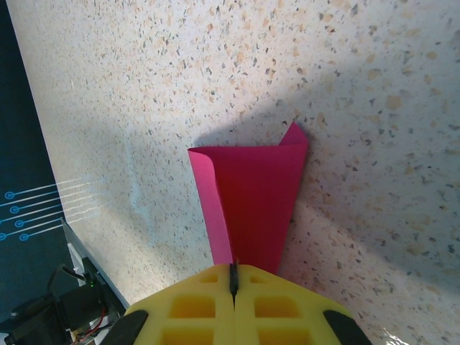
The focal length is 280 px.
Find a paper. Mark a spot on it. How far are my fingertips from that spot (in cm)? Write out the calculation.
Where the fingertips would meet: at (235, 279), depth: about 9.3 cm
Paper: at (246, 185), depth: about 11.4 cm
Ahead = object depth - fingertip depth = 11.4 - 9.3 = 2.1 cm
Right of the fingertips: about 0.5 cm
Down from the fingertips: about -3.1 cm
Distance = sqrt(ahead^2 + right^2 + down^2) = sqrt(2.1^2 + 0.5^2 + (-3.1)^2) = 3.8 cm
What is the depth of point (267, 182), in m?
0.113
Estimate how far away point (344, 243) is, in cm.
10.6
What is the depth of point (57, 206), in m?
0.708
